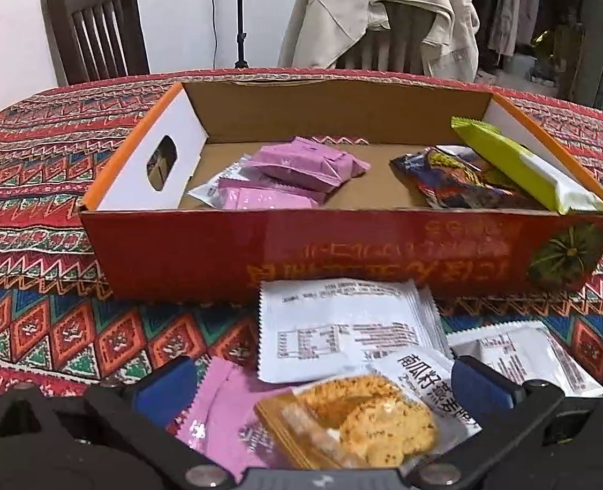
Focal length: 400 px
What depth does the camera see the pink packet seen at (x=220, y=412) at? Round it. 16 centimeters
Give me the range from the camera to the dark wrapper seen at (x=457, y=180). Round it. 26 centimeters
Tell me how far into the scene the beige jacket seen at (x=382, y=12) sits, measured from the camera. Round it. 100 centimeters
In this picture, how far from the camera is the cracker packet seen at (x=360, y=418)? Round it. 12 centimeters
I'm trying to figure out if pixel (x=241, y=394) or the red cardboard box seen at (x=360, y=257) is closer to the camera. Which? pixel (x=241, y=394)
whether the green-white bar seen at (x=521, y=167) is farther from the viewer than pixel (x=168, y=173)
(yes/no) no
